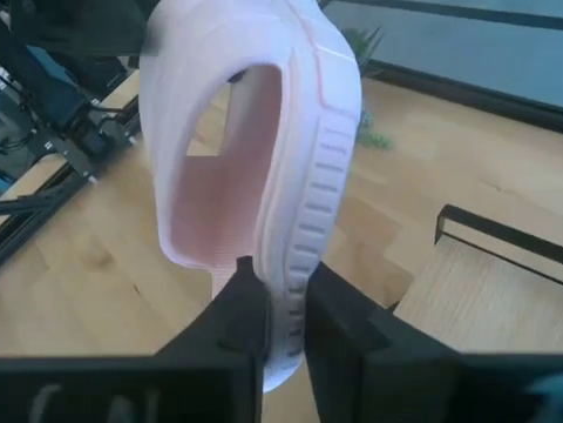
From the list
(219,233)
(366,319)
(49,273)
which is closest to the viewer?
(366,319)

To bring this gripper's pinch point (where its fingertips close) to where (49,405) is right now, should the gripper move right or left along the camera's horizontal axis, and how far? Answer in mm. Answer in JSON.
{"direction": "left", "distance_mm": 24}

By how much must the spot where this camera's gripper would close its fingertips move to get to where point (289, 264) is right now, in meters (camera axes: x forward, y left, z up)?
(-0.021, 0.000, 0.006)

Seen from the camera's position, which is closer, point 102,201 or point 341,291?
point 341,291

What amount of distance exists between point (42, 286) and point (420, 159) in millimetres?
621

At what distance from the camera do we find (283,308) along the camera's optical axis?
9.1cm

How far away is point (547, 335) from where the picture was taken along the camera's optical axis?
0.23 m

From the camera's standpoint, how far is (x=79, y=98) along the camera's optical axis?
0.63m

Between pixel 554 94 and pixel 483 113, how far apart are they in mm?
72

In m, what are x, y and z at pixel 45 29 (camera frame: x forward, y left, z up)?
(0.164, 0.108, 0.083)

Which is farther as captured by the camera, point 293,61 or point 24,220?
point 24,220

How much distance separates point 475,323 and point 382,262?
19.4 cm

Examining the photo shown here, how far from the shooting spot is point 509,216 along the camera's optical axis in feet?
1.39

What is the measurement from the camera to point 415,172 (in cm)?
49.0

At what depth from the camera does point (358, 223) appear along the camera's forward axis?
1.574ft

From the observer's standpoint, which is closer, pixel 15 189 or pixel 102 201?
pixel 102 201

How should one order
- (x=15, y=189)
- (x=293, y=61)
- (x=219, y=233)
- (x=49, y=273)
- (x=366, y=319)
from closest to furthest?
(x=366, y=319) → (x=293, y=61) → (x=219, y=233) → (x=49, y=273) → (x=15, y=189)

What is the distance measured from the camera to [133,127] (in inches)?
29.20

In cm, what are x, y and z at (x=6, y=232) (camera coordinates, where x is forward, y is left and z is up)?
(68.4, 52.7, -4.0)

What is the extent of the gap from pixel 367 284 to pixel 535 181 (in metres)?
0.21

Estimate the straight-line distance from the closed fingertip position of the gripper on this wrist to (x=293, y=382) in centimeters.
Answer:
33.7

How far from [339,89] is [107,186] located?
688 mm

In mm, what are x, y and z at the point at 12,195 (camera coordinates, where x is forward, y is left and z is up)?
(766, 578, 34)

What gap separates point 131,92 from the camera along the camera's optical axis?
80.7 cm

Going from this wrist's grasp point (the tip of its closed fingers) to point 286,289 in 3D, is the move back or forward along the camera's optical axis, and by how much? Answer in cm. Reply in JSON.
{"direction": "back", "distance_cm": 1.9}

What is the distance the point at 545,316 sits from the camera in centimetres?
24.0

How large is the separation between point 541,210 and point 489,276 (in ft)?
0.69
